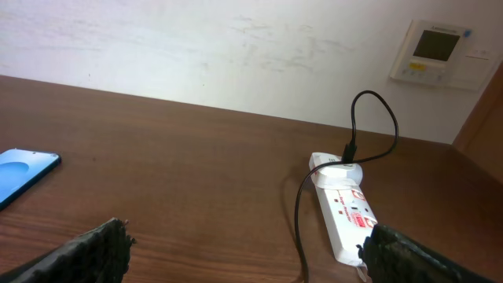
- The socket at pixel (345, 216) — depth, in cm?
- 32.2 cm
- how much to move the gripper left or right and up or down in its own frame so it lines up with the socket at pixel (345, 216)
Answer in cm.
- Right: 12.1 cm, down: 15.0 cm
